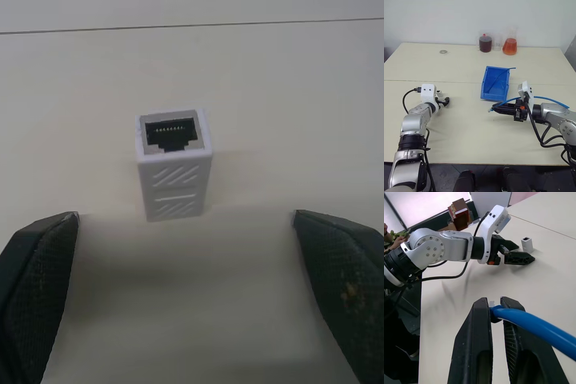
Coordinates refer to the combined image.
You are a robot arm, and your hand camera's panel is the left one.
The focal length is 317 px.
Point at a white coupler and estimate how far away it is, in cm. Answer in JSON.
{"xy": [173, 162], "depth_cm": 8.6}
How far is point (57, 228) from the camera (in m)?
0.082
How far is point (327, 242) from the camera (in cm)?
8.0
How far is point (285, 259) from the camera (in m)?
0.103
